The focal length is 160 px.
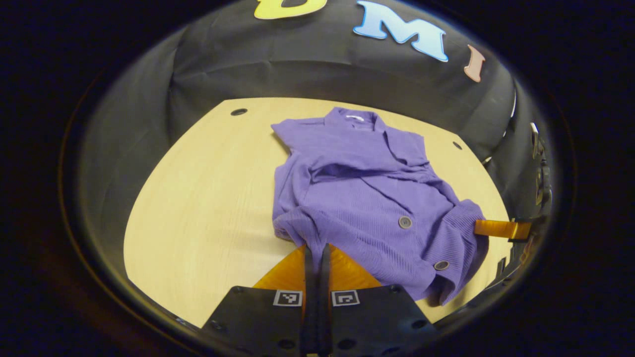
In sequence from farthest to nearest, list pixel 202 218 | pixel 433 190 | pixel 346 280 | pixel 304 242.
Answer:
pixel 433 190, pixel 202 218, pixel 304 242, pixel 346 280

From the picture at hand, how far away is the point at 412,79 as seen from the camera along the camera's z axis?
0.396 metres

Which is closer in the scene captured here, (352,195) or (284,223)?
(284,223)

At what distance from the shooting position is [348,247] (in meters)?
0.156

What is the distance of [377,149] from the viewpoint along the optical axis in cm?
32.6

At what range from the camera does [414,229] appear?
0.214 metres

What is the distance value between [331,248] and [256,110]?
52.1cm

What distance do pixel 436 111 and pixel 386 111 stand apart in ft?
0.859

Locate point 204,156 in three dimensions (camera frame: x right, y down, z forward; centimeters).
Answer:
(-26.1, -6.9, 29.6)

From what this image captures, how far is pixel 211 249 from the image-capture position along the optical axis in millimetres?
174

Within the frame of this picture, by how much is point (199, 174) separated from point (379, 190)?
35.2 cm

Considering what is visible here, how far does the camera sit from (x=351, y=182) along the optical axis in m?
0.274

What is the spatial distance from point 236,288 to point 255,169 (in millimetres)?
252

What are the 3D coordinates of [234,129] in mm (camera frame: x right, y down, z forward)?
(-228, -171, 376)

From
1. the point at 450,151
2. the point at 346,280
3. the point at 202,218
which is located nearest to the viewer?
the point at 346,280

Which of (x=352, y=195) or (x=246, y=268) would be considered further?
(x=352, y=195)

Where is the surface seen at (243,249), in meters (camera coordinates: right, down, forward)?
(-0.101, 0.104, 0.185)

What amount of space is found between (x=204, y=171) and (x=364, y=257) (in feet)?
1.085

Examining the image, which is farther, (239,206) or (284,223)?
(239,206)

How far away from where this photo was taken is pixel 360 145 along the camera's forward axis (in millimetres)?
330

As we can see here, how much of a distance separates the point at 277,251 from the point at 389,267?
0.477 ft

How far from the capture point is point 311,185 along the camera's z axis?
25.9 cm

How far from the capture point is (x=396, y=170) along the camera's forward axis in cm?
28.0
